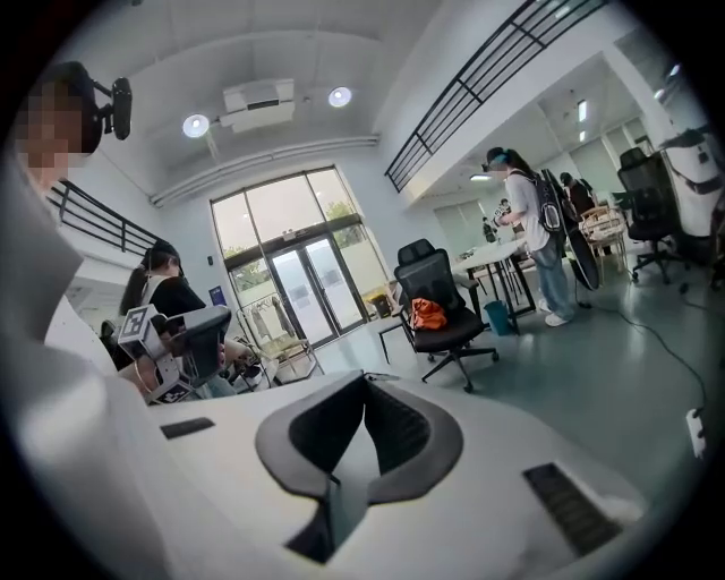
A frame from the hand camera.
Q1. So how far is the bag near [427, 314] from the chair near [425, 273], in m?
A1. 0.4

Q2. What's nearer the camera in this picture, the bag near [427, 314] or the spot at [387, 304]?
A2. bag near [427, 314]

Q3. How far from the camera would you say the spot at [419, 135] is, in m?
A3. 3.0

Q4. How far away does the spot at [267, 215] sit from the point where this was shot, in m?
A4. 3.8

